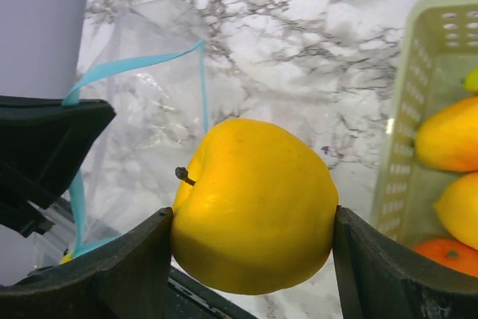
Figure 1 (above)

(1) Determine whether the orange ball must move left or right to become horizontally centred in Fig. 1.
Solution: left
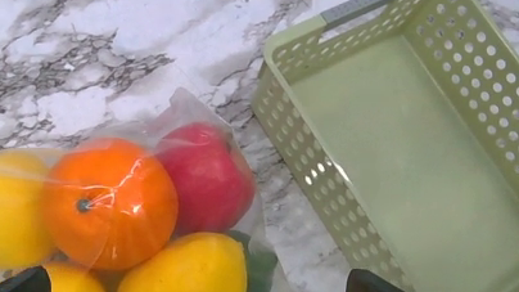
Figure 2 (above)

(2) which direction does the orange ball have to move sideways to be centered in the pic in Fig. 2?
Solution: right
